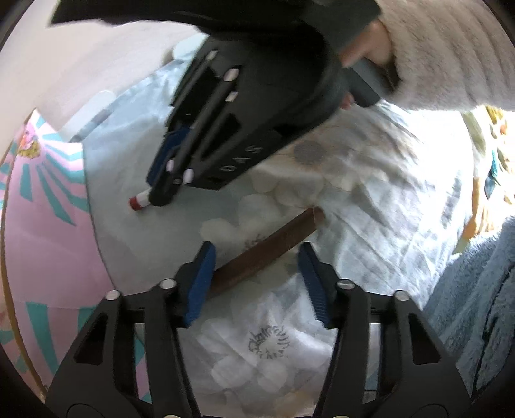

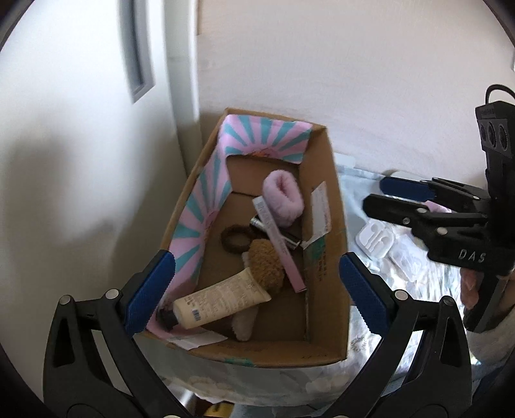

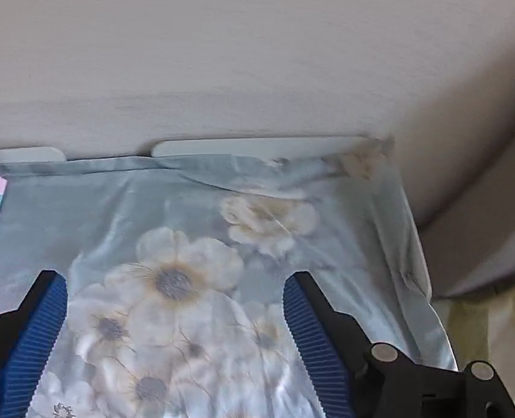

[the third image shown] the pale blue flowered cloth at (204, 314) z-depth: 14.1 inches
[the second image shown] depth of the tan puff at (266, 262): 8.7 inches
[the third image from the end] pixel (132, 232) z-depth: 6.3 inches
